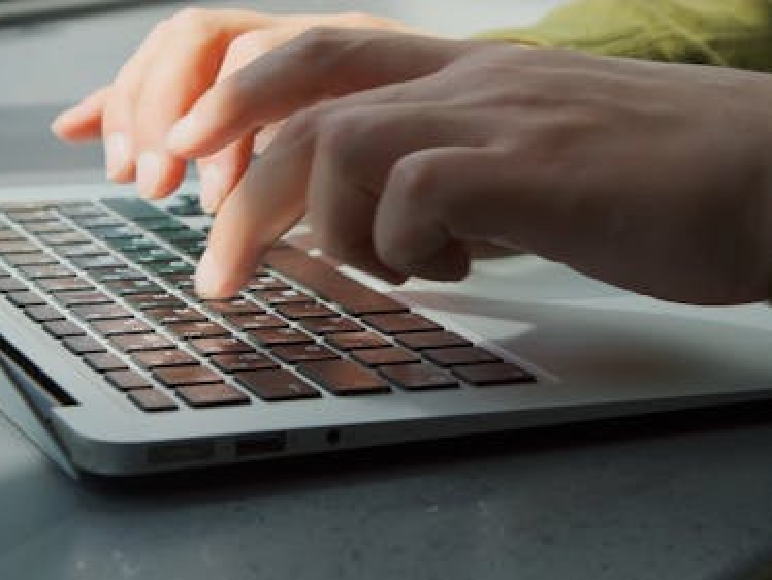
1. Tell me the distance between the camera and the black key at pixel (329,281). Measure in millimeters.
821 mm
2. If I drew a straight line from the black key at pixel (329,281) to the laptop keyboard at pixel (186,333), how long would it be, in millimeters?
77 mm
